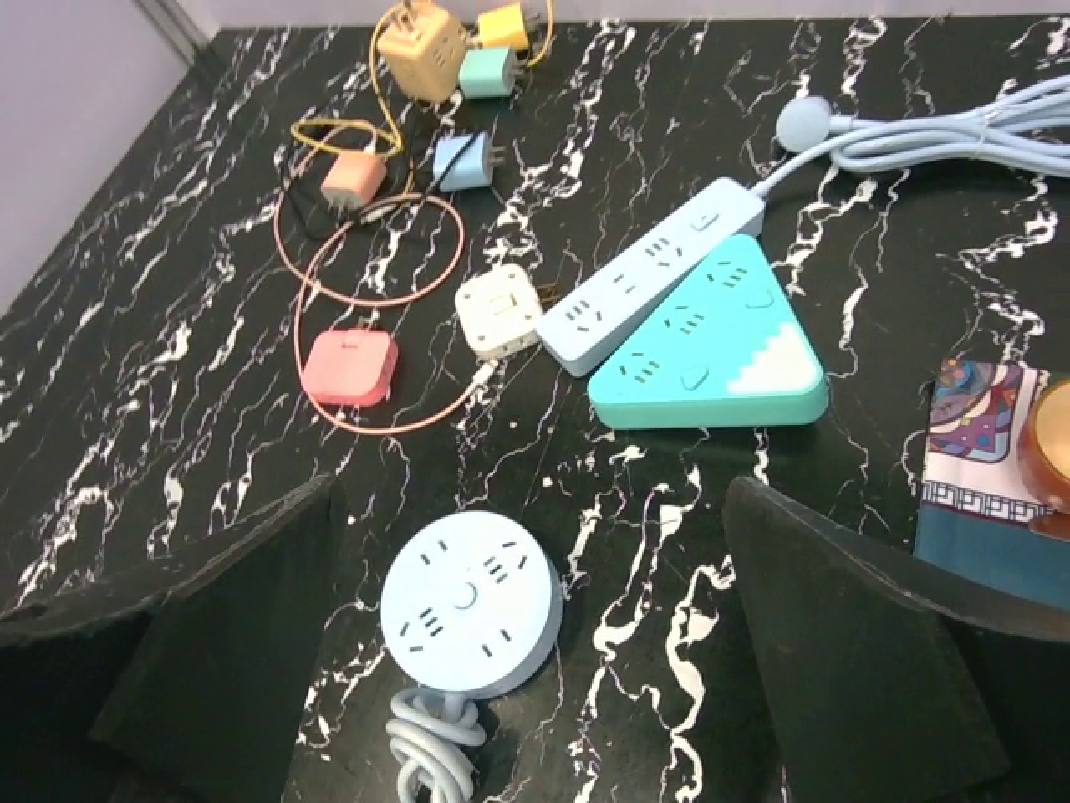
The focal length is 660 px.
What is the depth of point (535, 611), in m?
0.350
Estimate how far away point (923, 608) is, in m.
0.075
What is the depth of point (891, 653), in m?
0.078
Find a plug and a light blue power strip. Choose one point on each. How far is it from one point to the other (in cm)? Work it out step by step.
Plug: pixel (351, 363), depth ≈ 47.7 cm
Light blue power strip: pixel (723, 355), depth ≈ 37.9 cm
Difference across the image ≈ 24.3 cm
Depth difference = 47.7 - 37.9 = 9.8 cm
Straight-line distance = √(difference across the image² + depth difference²) = √(24.3² + 9.8²) = 26.2 cm
